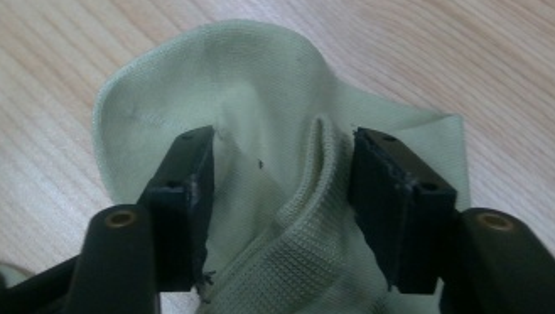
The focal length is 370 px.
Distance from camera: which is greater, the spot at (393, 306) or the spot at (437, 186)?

Farther: the spot at (393, 306)

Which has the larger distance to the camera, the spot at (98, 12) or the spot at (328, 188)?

Farther: the spot at (98, 12)

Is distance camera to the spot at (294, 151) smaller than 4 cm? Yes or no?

No.

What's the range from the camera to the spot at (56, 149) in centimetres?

I'd say 11.1 cm.

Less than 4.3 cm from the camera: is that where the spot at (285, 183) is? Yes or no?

No.

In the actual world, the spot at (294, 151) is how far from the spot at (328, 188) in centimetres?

About 1.4 cm, straight-line.

